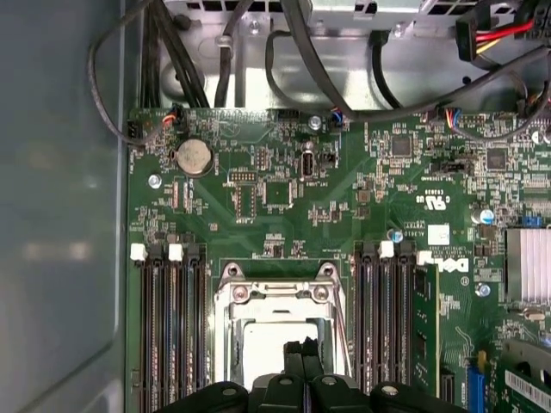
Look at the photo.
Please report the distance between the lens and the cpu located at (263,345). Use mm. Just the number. 191
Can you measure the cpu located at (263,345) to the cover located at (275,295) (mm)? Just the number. 29
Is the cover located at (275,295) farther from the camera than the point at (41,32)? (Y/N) Y
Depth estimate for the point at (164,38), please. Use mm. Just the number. 210
